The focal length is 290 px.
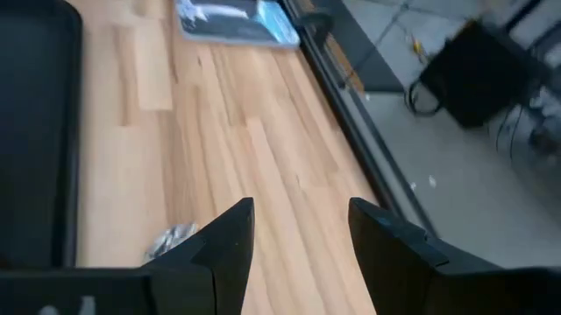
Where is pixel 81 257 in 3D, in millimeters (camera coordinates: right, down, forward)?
(-178, 89, 254)

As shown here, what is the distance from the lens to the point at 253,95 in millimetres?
442

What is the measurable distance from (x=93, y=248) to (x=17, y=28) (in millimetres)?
330

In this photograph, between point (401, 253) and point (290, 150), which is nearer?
point (401, 253)

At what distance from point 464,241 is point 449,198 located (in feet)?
0.903

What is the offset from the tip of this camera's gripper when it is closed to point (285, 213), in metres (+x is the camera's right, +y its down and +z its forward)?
(-0.002, 0.046, 0.236)

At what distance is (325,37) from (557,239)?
2266mm

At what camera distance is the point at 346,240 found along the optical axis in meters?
0.351

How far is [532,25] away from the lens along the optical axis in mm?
2808

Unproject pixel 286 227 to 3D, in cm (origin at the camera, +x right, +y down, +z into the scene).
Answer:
(1.0, 8.0, 33.5)

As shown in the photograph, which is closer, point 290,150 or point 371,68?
point 290,150

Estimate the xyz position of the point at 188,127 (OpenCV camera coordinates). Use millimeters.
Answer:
(-117, -43, 371)

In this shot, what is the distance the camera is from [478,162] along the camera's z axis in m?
2.047

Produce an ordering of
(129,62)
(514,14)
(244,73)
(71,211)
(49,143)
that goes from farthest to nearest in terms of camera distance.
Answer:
(514,14)
(244,73)
(129,62)
(49,143)
(71,211)

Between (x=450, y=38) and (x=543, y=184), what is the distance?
1.322m

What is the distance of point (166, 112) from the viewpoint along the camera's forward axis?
37.4 cm

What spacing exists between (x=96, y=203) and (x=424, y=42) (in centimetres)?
343.3

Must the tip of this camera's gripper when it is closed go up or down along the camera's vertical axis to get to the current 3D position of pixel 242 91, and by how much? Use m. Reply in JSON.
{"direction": "up", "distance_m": 0.124}

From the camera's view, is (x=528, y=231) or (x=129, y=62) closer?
(x=129, y=62)

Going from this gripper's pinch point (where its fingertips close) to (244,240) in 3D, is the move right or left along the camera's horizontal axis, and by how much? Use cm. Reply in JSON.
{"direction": "left", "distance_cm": 2.0}

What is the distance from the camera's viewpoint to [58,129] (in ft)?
1.030

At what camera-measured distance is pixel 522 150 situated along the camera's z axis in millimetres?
2338

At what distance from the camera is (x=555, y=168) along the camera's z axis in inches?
91.82

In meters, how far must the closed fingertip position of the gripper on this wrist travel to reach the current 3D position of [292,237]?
0.232

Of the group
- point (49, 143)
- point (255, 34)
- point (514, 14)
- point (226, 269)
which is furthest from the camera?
point (514, 14)

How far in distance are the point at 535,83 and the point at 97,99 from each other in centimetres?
252.7

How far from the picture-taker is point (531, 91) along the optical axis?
2058 mm
